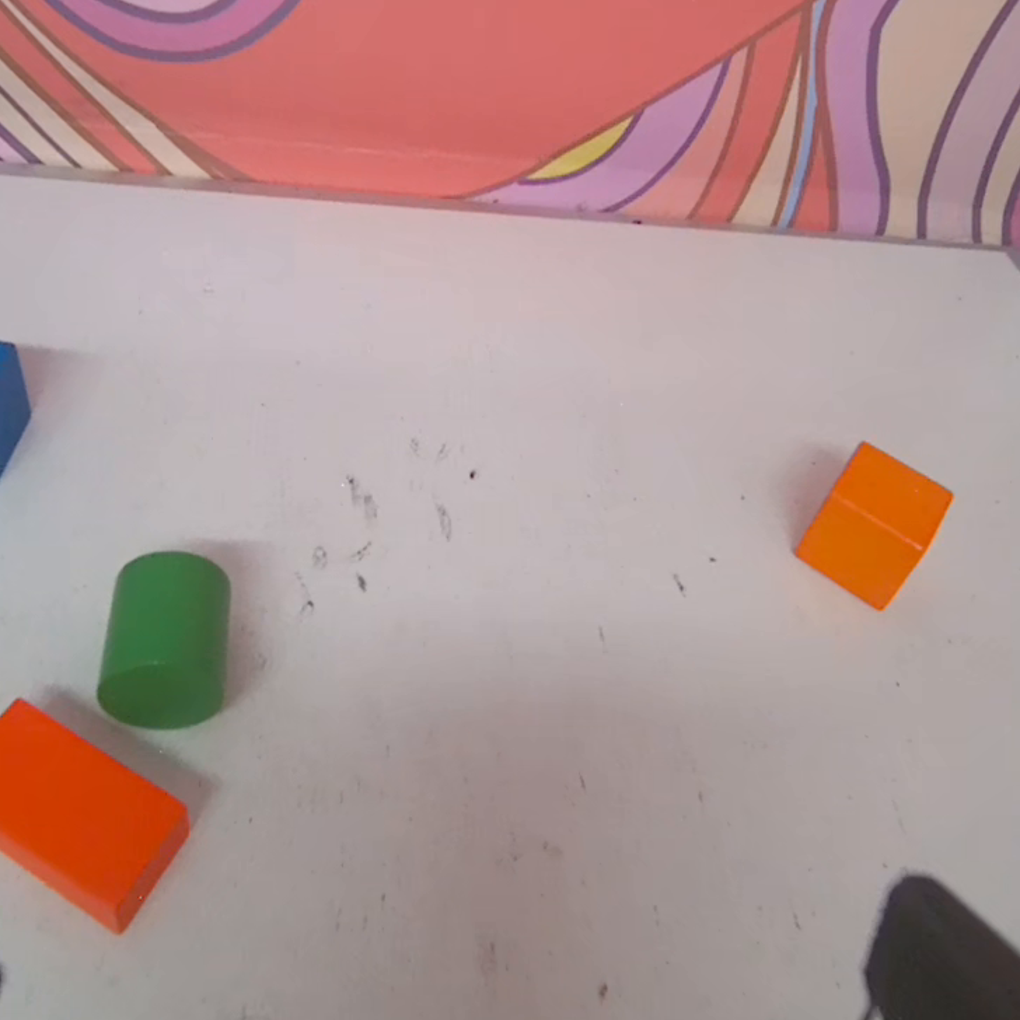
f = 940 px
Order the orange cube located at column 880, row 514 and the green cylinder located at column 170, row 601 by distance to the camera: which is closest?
The green cylinder.
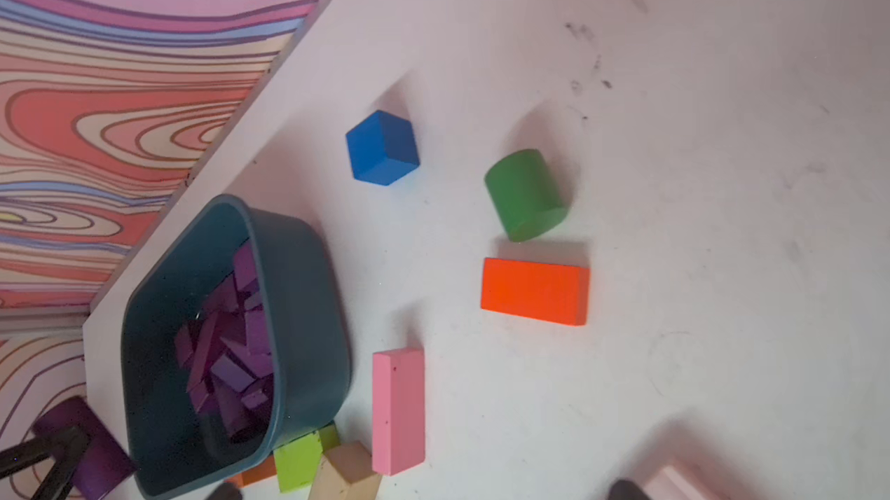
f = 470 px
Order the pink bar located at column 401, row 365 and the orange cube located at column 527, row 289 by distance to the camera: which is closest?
The orange cube.
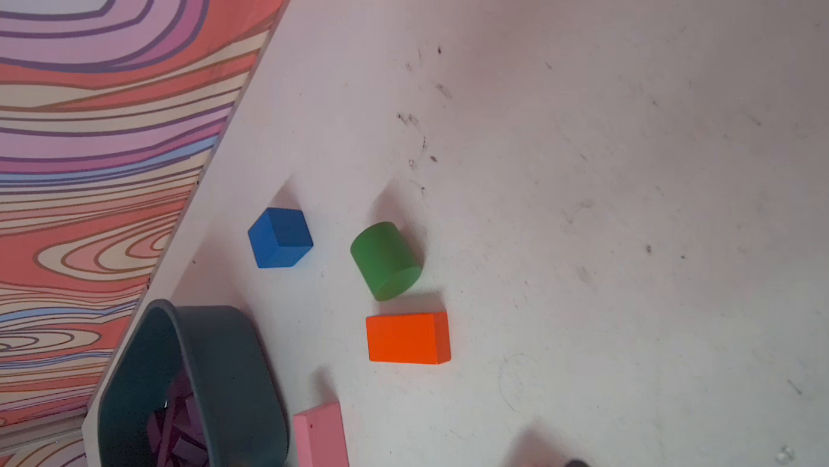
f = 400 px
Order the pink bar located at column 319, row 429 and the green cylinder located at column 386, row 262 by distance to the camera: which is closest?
The green cylinder.
